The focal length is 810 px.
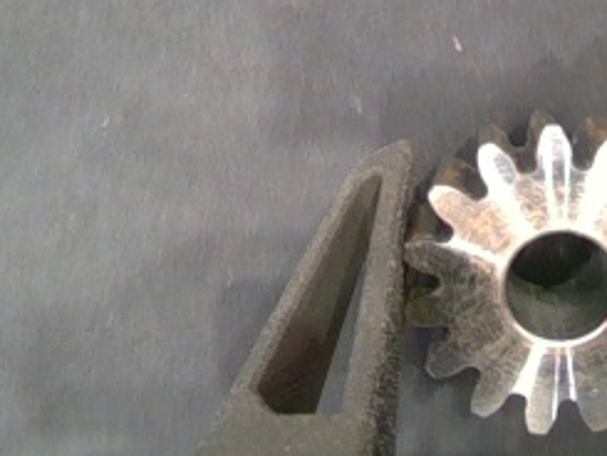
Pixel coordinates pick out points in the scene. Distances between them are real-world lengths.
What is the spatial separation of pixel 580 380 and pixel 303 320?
40 mm

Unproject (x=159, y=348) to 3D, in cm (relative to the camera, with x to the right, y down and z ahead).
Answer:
(-2.4, 2.1, 15.0)

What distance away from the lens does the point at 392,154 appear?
115mm

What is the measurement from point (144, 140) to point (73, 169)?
1.4 cm

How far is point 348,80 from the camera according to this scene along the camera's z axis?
0.130 m

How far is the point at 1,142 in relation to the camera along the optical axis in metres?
0.147

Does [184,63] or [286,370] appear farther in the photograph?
[184,63]

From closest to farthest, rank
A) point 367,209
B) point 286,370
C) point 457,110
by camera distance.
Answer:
point 286,370
point 367,209
point 457,110

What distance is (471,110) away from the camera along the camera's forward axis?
0.127 metres

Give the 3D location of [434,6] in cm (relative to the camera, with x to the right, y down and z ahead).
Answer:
(2.1, -3.5, 12.4)

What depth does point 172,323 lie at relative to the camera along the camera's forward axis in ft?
0.486

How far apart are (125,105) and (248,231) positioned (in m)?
0.029

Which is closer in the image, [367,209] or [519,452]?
[367,209]

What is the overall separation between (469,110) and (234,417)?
0.069 meters

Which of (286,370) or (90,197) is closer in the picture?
(286,370)

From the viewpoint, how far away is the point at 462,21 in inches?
4.87

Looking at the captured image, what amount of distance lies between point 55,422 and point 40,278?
27mm

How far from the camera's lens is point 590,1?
0.388 feet

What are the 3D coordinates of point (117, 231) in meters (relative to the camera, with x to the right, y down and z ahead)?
(-0.030, 0.001, 0.146)

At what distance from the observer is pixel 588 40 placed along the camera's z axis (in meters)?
0.120

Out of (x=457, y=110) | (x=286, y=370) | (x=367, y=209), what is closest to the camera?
(x=286, y=370)

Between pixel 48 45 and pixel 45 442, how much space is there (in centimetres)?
7.1

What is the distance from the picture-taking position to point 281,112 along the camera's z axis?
0.134 m
